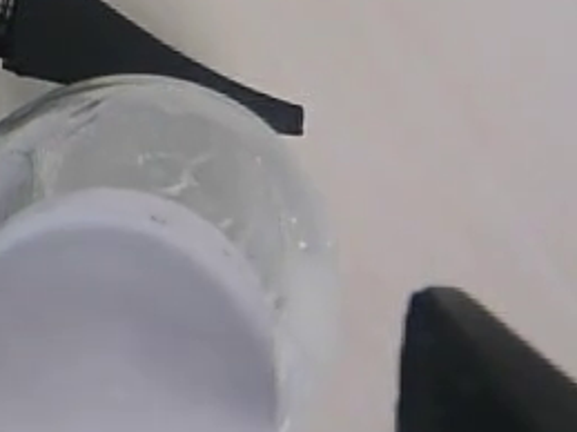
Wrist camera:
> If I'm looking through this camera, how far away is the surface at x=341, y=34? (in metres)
About 0.357m.
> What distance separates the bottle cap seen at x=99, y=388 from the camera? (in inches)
About 4.6in.
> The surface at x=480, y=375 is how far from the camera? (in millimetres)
About 101mm.
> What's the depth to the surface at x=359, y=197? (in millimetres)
About 352mm.
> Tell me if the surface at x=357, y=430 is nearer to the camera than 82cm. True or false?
True.
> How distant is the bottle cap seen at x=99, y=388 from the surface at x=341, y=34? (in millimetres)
About 254mm.
